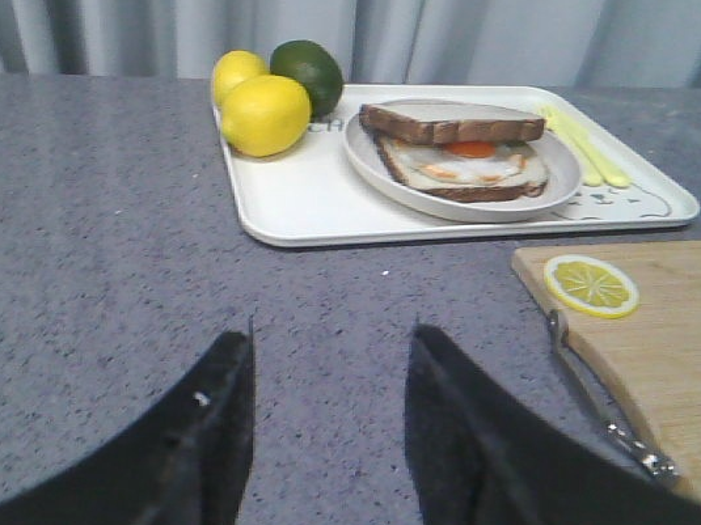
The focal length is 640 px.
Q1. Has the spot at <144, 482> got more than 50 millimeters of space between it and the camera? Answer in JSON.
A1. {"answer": true}

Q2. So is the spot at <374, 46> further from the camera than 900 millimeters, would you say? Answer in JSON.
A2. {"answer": false}

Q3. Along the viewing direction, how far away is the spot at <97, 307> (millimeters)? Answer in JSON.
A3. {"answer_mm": 371}

